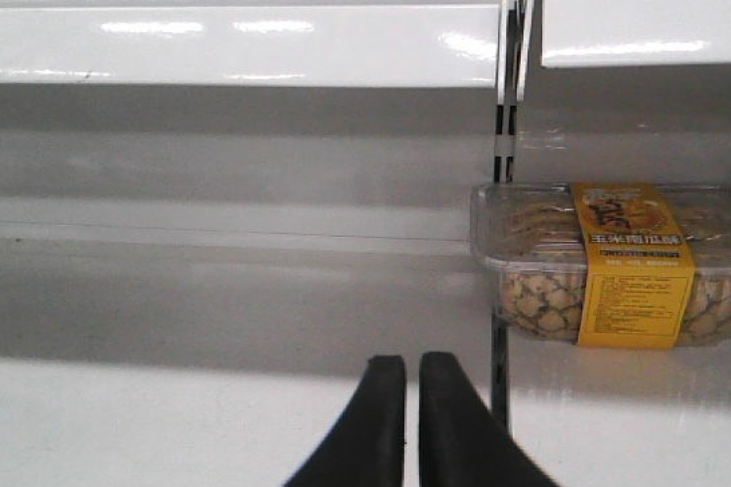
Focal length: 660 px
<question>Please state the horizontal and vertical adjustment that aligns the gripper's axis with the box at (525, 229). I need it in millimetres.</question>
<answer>right 99 millimetres, then down 111 millimetres</answer>
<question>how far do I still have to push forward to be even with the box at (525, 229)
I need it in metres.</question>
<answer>around 0.394 metres</answer>
